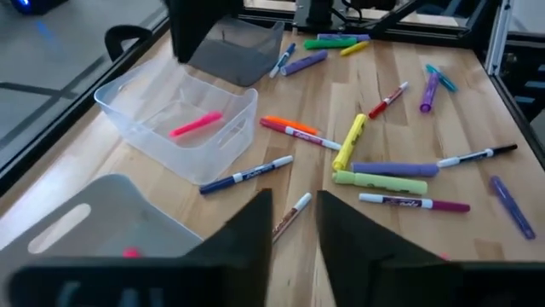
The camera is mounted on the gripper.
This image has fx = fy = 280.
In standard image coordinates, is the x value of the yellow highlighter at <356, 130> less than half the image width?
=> No.
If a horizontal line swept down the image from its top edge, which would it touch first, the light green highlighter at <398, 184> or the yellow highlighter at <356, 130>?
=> The yellow highlighter.
